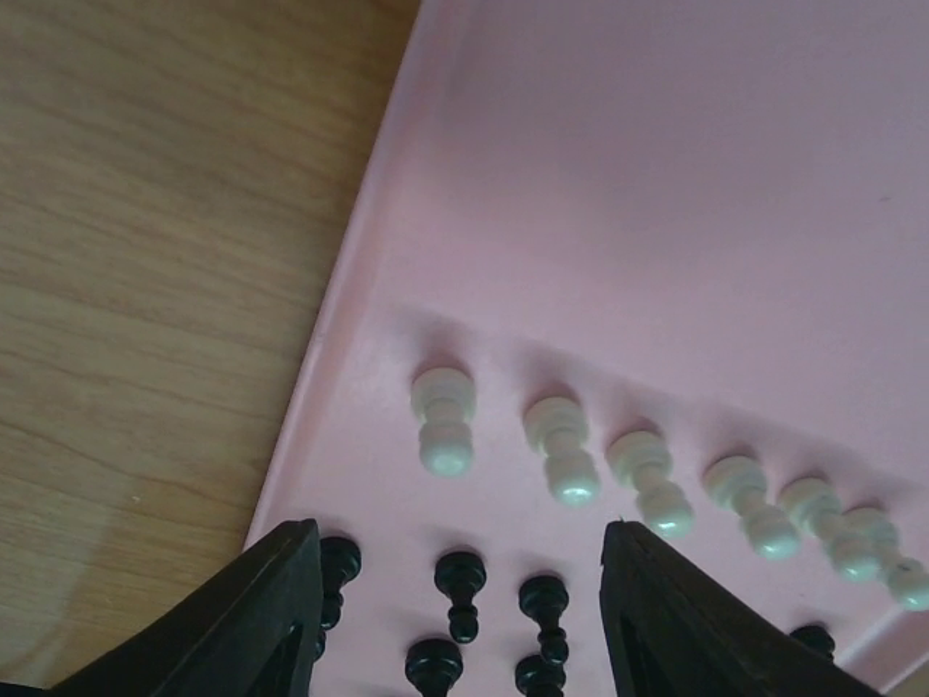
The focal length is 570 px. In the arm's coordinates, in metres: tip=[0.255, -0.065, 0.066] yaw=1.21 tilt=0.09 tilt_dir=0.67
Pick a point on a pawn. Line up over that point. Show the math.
Pawn: at (733, 482)
Where the gripper would land: (452, 450)
Gap right in the picture ≈ 0.076 m
Gap up in the picture ≈ -0.027 m
Picture right, in the arm's axes = (cos(yaw), sin(yaw)) = (cos(1.21), sin(1.21)) = (0.353, 0.936)
Picture up, in the arm's axes = (-sin(yaw), cos(yaw)) = (-0.936, 0.353)
Move = gap right × picture right + gap up × picture up = 0.076 × (0.353, 0.936) + (-0.027) × (-0.936, 0.353) = (0.052, 0.062) m
Target = tip + move = (0.255, -0.065) + (0.052, 0.062) = (0.307, -0.003) m
Length of the move = √(0.052² + 0.062²) = 0.081 m
Lined up before the move (within 0.02 m)? 0.081 ≥ 0.02, so no
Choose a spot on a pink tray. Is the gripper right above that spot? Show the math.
Pink tray: at (649, 206)
Where the gripper would land: (452, 450)
Gap right in the picture ≈ 0.045 m
Gap up in the picture ≈ 0.046 m
Picture right, in the arm's axes = (cos(yaw), sin(yaw)) = (cos(1.21), sin(1.21)) = (0.353, 0.936)
Picture up, in the arm's axes = (-sin(yaw), cos(yaw)) = (-0.936, 0.353)
Move = gap right × picture right + gap up × picture up = 0.045 × (0.353, 0.936) + 0.046 × (-0.936, 0.353) = (-0.027, 0.058) m
Target = tip + move = (0.255, -0.065) + (-0.027, 0.058) = (0.228, -0.007) m
Length of the move = √((-0.027)² + 0.058²) = 0.064 m
Lined up (within 0.02 m)? 0.064 ≥ 0.02, so no
